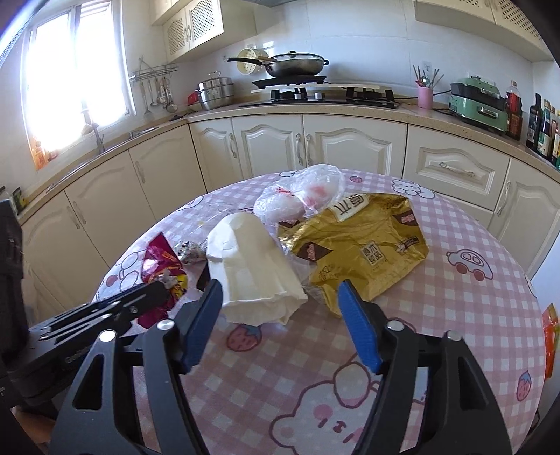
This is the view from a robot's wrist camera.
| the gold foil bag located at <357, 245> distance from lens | 0.190 m. |
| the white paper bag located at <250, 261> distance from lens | 0.157 m. |
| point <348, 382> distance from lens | 0.121 m. |
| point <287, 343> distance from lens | 0.155 m. |
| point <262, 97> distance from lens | 1.420 m. |
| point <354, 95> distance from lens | 0.880 m. |
